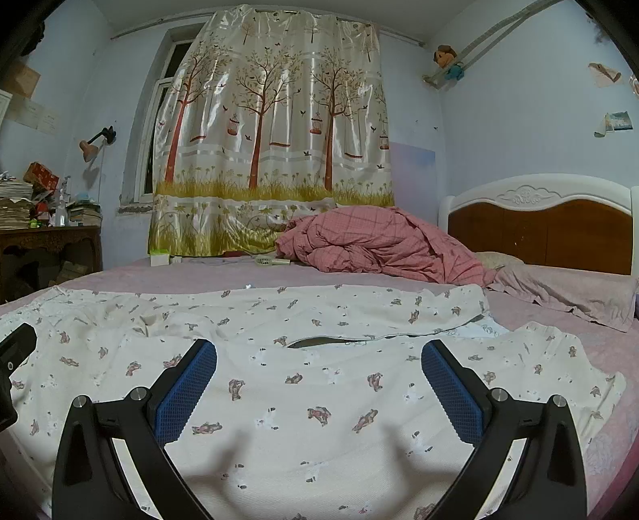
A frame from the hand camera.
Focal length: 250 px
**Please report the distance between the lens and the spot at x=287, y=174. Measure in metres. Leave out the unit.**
1.35

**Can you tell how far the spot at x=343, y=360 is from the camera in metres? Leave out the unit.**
0.26

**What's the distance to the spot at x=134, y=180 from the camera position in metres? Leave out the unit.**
1.31

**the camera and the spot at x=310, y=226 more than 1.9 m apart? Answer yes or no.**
no

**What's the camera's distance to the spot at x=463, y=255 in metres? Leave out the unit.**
0.87

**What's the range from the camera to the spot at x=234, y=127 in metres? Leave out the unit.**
1.26

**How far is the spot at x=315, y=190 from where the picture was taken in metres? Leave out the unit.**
1.35

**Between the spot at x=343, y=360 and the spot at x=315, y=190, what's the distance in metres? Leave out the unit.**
1.20

